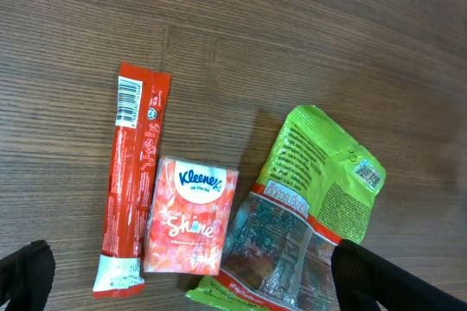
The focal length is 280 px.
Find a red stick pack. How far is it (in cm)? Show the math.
Pixel: (144, 85)
Edge pixels: (109, 180), (152, 185)
Apparent size = √((152 − 109)² + (185 − 180)²) = 43 px
Physical size ≈ 2.8 cm
Depth = focal length × physical size ÷ apparent size = 280 × 2.8 ÷ 43 = 18.2 cm
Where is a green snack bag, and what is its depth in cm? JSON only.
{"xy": [306, 207], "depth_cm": 22.2}
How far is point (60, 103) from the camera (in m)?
0.174
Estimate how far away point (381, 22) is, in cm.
27.1
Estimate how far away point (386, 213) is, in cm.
29.5
